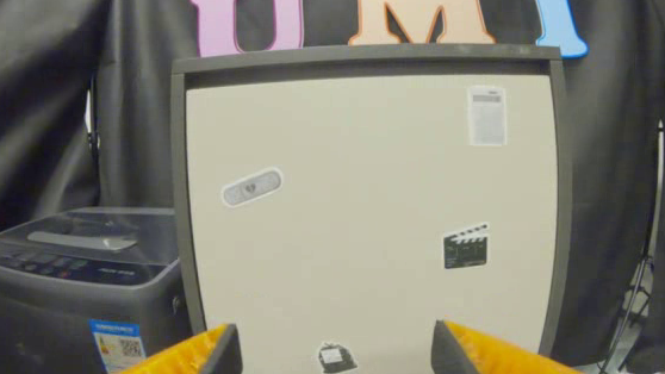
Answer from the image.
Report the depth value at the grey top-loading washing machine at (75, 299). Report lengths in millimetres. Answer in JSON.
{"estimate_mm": 342}

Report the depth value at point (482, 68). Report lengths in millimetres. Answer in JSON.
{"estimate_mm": 271}

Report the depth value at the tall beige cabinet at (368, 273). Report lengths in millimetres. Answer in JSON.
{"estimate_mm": 312}

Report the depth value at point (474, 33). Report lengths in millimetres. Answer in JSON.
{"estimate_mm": 739}

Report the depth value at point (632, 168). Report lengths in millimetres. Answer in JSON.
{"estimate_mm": 751}

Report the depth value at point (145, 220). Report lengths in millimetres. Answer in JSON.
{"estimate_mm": 595}

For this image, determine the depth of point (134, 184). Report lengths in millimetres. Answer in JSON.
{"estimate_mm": 820}

